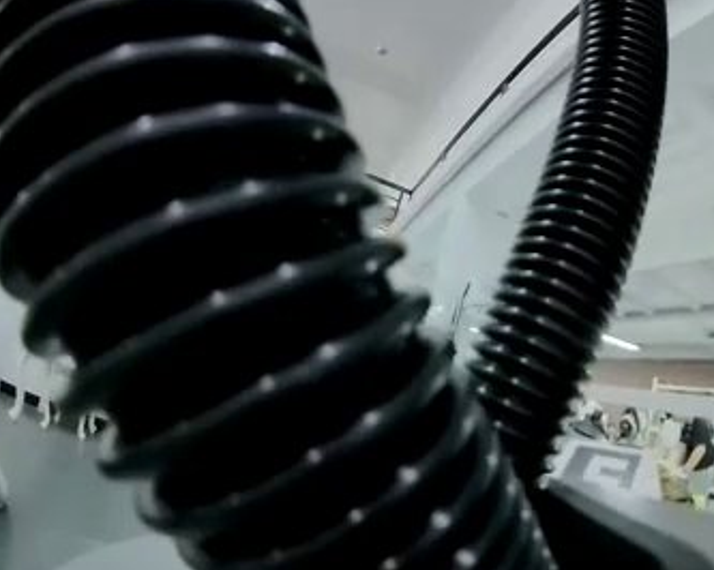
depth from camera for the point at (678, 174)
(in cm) 137.8 cm from the camera.
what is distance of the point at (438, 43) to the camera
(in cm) Maybe 421.9 cm.
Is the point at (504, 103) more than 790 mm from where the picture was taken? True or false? true
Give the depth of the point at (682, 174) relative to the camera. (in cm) Looks like 135.5 cm.
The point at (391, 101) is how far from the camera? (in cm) That's 599.7 cm.
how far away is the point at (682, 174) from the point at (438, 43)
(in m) Close to 4.149 m.
